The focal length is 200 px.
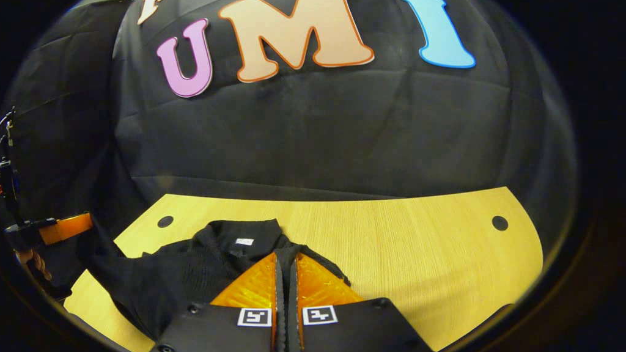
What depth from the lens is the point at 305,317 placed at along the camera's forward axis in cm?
6.2

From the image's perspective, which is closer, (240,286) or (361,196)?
(240,286)

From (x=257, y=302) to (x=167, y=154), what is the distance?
0.827 meters

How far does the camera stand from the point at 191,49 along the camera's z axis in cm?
44.0

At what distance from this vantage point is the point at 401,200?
0.428 metres

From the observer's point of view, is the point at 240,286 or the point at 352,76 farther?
the point at 352,76

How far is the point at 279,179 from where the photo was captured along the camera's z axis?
0.594 m

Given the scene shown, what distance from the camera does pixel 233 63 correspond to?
17.86 inches

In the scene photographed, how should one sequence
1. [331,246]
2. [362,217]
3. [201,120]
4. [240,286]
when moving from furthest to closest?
1. [201,120]
2. [362,217]
3. [331,246]
4. [240,286]

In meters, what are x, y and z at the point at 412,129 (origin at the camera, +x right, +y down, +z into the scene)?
(0.247, -0.127, 0.438)

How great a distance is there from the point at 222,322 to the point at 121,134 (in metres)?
1.074

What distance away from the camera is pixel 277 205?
468 millimetres

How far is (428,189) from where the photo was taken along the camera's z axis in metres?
0.486

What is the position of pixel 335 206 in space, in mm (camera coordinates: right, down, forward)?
(50, 75, 436)

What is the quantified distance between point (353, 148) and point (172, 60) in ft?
2.297

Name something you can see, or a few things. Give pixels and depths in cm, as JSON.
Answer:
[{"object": "collar", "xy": [243, 231], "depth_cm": 36.7}, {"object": "yellow table", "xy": [413, 249], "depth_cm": 29.6}]

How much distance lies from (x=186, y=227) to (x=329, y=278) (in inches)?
17.14

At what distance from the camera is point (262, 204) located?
1.567ft
